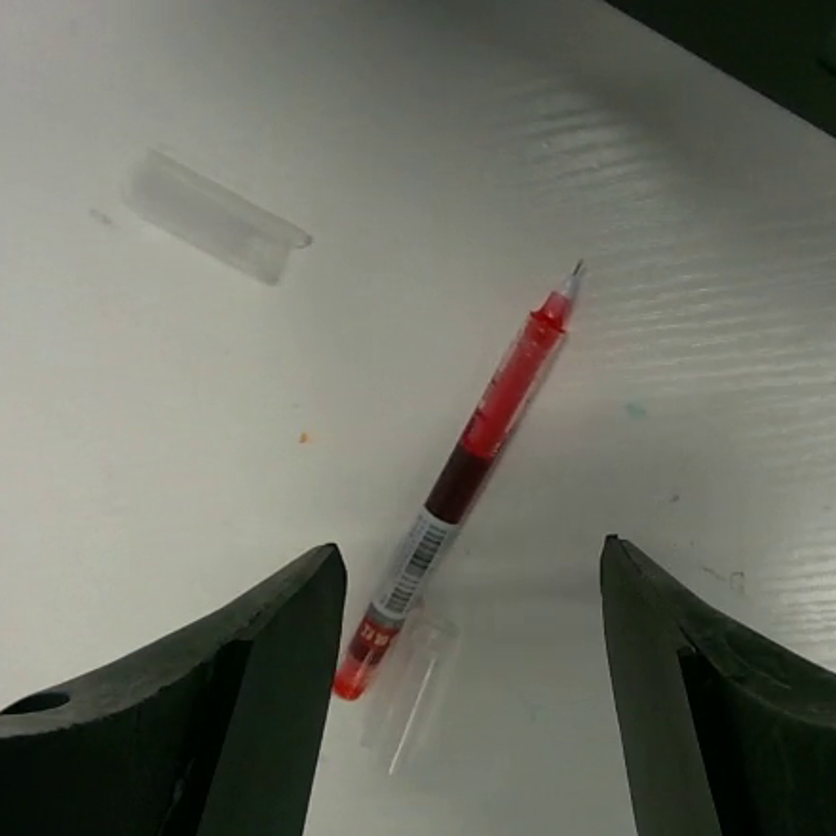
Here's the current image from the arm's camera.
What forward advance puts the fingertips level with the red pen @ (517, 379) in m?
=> Roughly 0.040m.
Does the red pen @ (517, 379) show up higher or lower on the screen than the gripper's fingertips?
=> Higher.
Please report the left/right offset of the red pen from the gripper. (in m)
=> Right by 0.010m.
